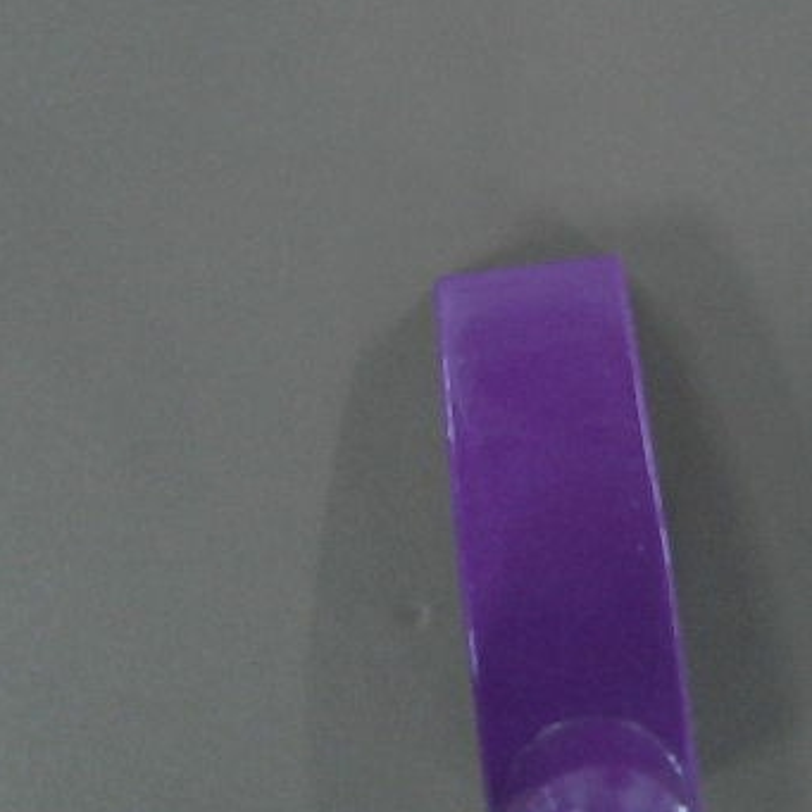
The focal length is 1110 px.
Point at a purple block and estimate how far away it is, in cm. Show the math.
Pixel: (577, 667)
Endpoints: (460, 558), (666, 534)
Size in the image = sqrt((666 - 460)^2 + (558 - 534)^2) = 207 px
Actual size: about 3.2 cm
Distance = focal length * actual size / size in the image = 1110 * 3.2 / 207 = 17.2 cm
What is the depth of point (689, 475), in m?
0.202
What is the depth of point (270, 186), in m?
0.202
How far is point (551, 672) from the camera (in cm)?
16.5
